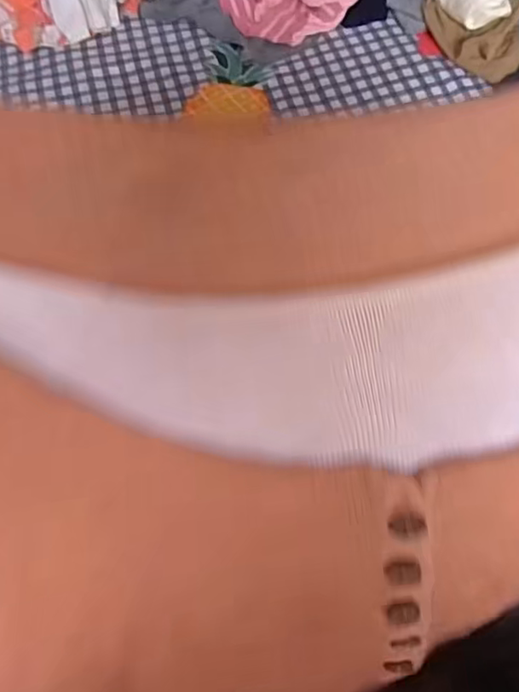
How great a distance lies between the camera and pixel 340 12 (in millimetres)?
804

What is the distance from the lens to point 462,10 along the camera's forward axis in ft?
2.427

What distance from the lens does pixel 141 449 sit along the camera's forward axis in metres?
0.160

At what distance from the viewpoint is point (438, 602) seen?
0.202 m

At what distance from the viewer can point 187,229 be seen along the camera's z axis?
13.2cm

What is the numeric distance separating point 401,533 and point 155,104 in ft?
2.475

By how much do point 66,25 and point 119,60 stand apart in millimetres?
92

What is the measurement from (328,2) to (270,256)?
0.813 meters

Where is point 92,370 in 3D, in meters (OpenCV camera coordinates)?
(-0.039, 0.005, 0.147)

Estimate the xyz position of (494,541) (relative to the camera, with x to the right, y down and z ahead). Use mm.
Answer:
(79, 65, 192)

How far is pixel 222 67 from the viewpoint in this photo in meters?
0.809

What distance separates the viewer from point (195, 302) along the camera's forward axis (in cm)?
14.1

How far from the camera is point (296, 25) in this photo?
0.810m

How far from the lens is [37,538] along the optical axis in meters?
0.175

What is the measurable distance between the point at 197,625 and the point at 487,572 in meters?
0.099

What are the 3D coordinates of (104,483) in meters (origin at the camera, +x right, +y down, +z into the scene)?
(-0.039, 0.035, 0.165)

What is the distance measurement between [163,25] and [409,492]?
882 mm
